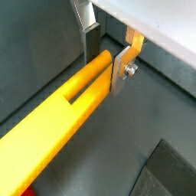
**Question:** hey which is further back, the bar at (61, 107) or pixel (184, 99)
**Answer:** pixel (184, 99)

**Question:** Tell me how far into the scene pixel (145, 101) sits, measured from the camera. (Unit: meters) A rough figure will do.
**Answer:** around 0.24 m

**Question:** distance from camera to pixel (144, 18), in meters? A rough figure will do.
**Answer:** around 0.07 m

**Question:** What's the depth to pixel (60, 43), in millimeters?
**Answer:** around 251 mm

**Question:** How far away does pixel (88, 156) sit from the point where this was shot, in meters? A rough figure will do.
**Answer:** around 0.19 m

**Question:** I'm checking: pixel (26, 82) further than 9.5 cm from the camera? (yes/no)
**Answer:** yes

